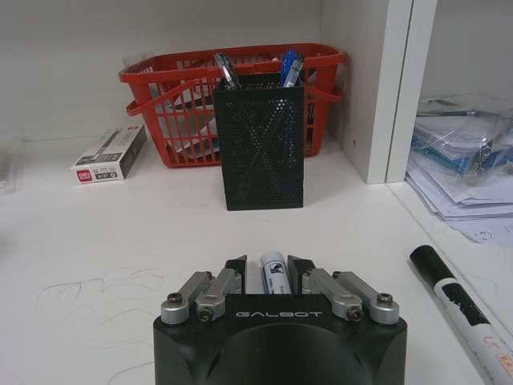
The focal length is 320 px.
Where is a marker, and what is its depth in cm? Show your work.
Position in the image: (272, 273)
Endpoints: (264, 275), (285, 271)
Apparent span = √((285 - 264)² + (275 - 271)²) = 21 px
Actual span ≈ 1.4 cm
Depth = focal length × actual span / apparent span = 320 × 1.4 / 21 = 21.3 cm
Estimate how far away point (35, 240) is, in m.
0.282
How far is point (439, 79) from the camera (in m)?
0.505
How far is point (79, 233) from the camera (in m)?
0.287
